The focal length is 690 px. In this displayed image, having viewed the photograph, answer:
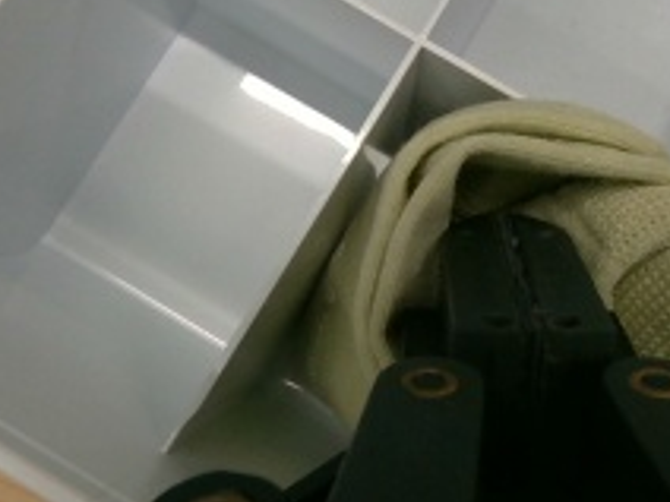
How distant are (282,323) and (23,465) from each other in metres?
0.046

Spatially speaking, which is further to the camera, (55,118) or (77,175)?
(77,175)

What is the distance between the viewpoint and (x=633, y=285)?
0.082 meters

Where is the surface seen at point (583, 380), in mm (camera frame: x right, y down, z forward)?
(28, 14, 74)

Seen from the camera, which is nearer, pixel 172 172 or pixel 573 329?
pixel 573 329

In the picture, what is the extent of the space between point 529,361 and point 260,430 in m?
0.067

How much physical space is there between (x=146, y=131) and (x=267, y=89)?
0.030m

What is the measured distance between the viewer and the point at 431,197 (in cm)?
9.0

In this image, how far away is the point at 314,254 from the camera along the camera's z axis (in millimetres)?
104

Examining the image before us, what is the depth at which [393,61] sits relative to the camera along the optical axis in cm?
12.5

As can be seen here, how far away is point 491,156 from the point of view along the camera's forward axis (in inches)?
3.58

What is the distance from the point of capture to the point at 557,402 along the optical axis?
75 mm

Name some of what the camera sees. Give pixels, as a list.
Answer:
- pale yellow-green cloth [658,269]

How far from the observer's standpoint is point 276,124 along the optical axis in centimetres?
16.8

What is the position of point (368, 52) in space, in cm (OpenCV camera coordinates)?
(0.7, -3.7, 12.8)

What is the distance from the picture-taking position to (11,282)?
5.99 inches

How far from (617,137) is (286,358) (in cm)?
9.2

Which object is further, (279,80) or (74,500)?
(279,80)
